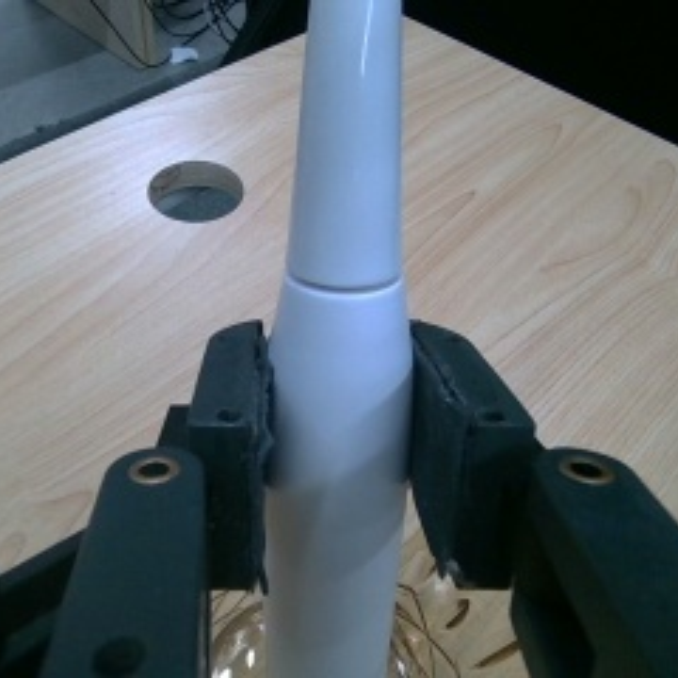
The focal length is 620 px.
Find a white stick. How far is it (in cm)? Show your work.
Location: (340, 334)
Endpoints: (272, 336), (408, 341)
Size in pixels = sqrt((408 - 272)^2 + (341 - 336)^2) = 136 px
Actual size ≈ 2.0 cm
Distance = focal length * actual size / size in pixels = 620 * 2.0 / 136 = 9.1 cm
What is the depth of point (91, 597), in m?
0.053
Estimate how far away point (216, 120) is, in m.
0.360
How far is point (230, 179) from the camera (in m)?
0.330
